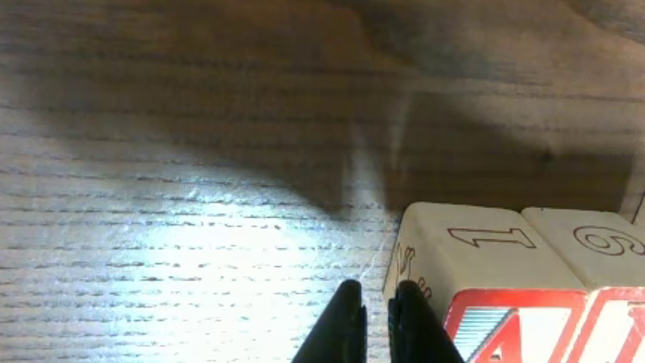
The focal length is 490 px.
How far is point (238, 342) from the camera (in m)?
0.116
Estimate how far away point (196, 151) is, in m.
0.095
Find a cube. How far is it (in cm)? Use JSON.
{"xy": [500, 287], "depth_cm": 8.7}
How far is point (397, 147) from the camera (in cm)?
10.5
